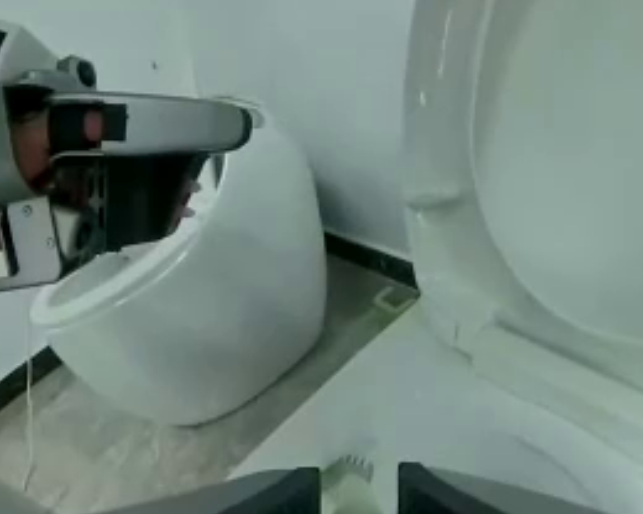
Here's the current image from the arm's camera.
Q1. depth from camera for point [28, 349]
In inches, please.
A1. Roughly 44.5in from the viewpoint.

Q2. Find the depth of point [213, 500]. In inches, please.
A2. It's 3.1in away.

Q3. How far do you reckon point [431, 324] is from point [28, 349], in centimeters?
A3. Just about 141.4cm.

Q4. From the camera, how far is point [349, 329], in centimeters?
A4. It's 97.0cm away.

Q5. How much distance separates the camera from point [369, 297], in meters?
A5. Its depth is about 1.046m.

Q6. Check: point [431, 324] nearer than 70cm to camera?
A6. yes

